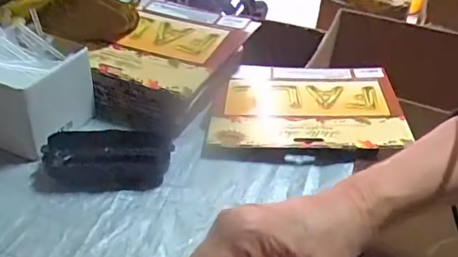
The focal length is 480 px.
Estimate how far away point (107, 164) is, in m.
0.419
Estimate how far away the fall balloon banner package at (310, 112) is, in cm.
50.8
